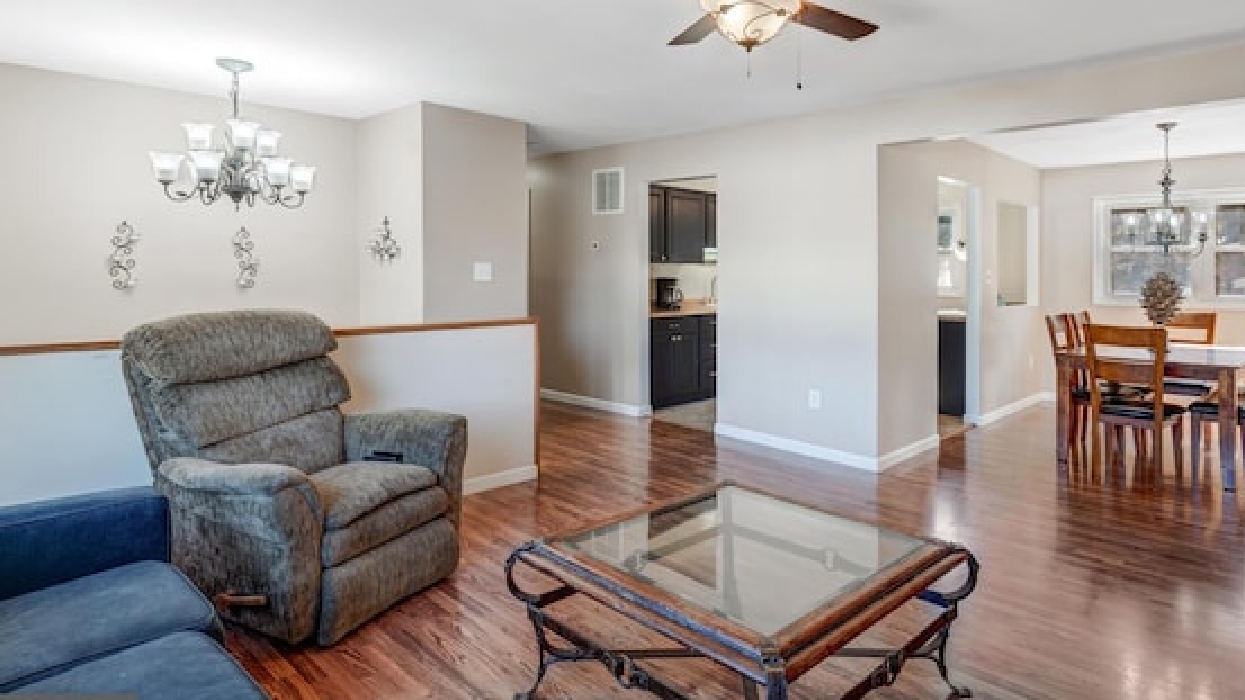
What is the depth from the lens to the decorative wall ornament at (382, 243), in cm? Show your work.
Edges: (384, 216), (384, 264)
Real span across the view ≈ 32.6 cm
Apparent span = 264 - 216 = 48 px
Focal length ≈ 710 px
Distance from the camera = focal length · real span / apparent span = 710 · 32.6 / 48 = 482.2 cm
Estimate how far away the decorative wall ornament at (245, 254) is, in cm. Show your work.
Edges: (242, 225), (249, 289)
Real span across the view ≈ 41.6 cm
Apparent span = √((249 - 242)² + (289 - 225)²) = 64 px
Distance from the camera = focal length · real span / apparent span = 710 · 41.6 / 64 = 461.5 cm
